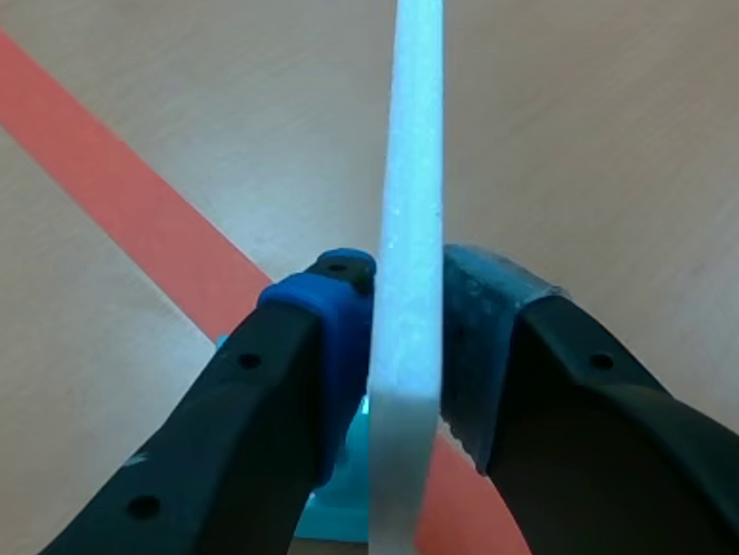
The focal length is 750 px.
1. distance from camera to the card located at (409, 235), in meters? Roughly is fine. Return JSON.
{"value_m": 0.09}
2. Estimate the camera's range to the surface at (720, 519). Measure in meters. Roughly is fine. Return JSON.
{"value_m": 0.06}
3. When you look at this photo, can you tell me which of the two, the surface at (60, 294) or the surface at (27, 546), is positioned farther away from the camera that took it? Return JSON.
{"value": "surface at (60, 294)"}
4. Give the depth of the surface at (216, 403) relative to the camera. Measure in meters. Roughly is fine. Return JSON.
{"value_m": 0.08}
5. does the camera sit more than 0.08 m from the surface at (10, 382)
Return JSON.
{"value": true}
